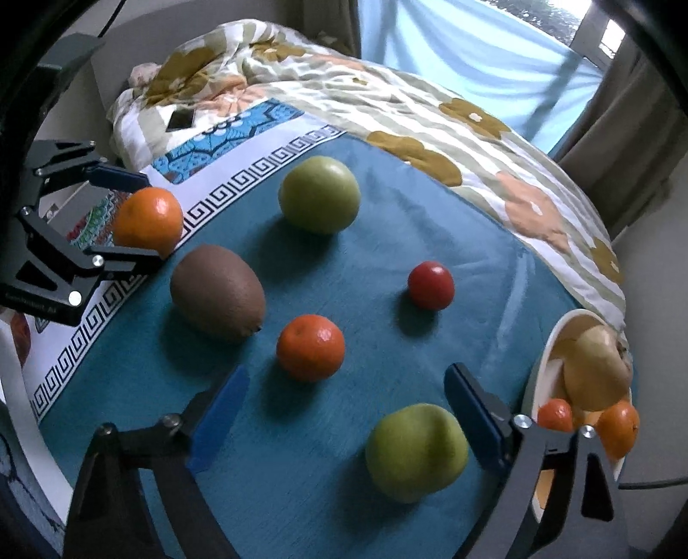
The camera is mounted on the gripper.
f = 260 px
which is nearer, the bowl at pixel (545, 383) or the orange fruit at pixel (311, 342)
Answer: The orange fruit
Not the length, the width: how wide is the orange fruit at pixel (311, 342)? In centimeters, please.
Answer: About 3.5 cm
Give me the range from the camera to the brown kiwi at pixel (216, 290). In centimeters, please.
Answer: About 12.6 cm
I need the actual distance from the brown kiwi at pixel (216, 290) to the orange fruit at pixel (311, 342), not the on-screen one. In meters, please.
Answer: About 0.057 m
